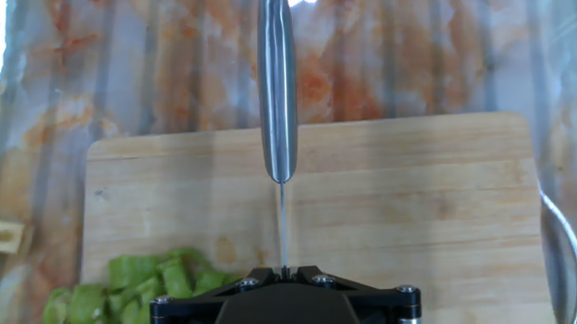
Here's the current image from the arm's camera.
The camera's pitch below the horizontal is 78 deg.
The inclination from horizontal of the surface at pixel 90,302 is 22 deg.
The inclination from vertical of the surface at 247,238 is 90 deg.
